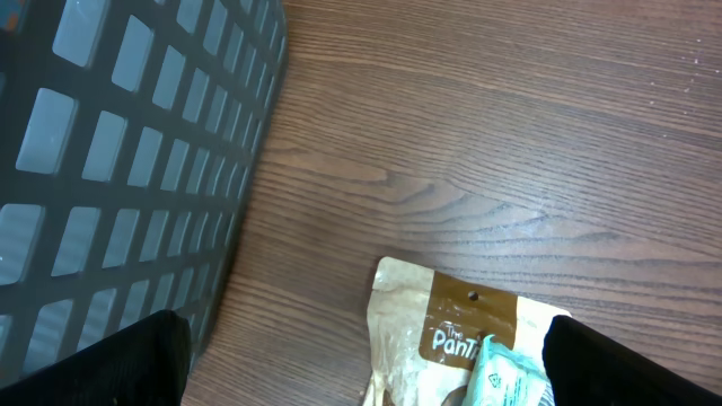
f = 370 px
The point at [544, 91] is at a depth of 29.6 cm.
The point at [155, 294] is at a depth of 19.4 cm.
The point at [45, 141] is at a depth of 10.9 cm.
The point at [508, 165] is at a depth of 29.6 cm.
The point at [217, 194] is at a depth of 23.7 cm.
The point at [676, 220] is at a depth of 27.7 cm.
